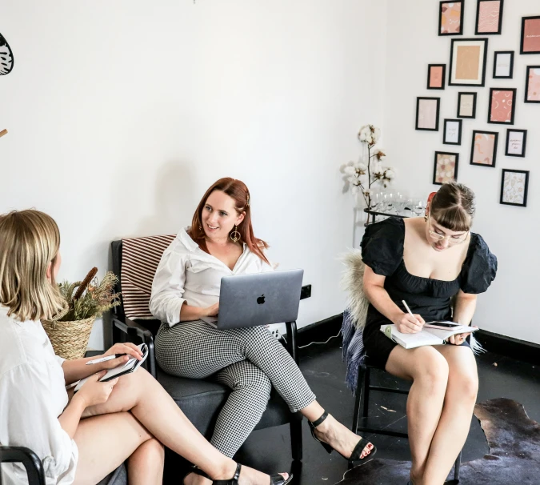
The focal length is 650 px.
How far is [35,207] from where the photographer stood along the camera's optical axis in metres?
2.46

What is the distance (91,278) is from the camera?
2.38 m

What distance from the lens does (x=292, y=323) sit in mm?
2625

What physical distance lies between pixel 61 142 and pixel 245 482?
142 centimetres

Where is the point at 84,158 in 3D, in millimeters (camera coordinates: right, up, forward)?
(-733, 330, 2584)

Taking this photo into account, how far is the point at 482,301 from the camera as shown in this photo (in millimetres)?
3764

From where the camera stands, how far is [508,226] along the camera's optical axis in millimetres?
3588

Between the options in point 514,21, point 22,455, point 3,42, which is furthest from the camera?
point 514,21

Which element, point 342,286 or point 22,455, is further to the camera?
point 342,286

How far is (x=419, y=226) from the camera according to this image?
266 centimetres

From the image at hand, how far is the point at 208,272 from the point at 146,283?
0.29 metres

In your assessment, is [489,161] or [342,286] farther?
[489,161]

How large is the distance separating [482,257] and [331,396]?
3.39 ft

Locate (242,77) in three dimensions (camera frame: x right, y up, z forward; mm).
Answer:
(-130, 792, 3133)

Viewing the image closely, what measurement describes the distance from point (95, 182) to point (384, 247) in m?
1.19

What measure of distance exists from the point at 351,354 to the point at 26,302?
1.51 meters

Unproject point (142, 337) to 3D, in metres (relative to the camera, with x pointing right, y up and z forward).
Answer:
(-0.46, -0.34, 2.34)

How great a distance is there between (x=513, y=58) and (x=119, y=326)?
2428mm

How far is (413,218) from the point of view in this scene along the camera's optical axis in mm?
2719

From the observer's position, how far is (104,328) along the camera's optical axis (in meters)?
2.76

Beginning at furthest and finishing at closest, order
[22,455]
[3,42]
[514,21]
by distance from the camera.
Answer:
[514,21], [3,42], [22,455]

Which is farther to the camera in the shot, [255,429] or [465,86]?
[465,86]

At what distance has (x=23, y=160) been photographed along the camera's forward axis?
2398 mm
